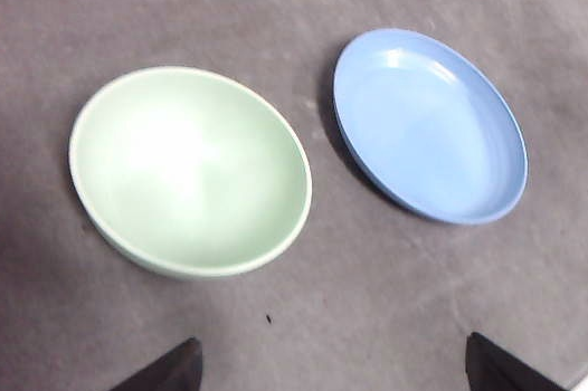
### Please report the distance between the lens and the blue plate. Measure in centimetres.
~47.6 centimeters

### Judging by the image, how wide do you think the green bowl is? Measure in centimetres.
~13.6 centimeters

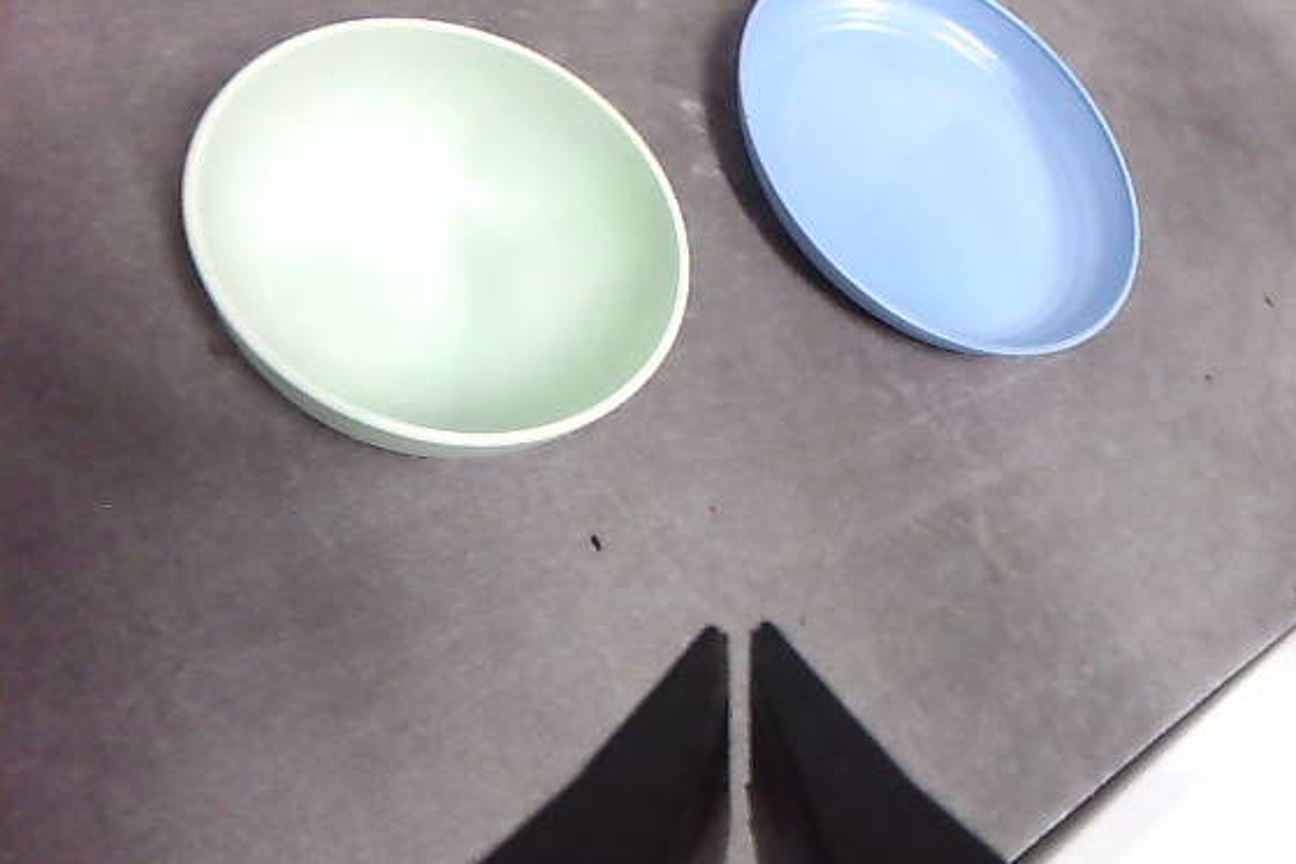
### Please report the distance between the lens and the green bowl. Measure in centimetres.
~34.4 centimeters

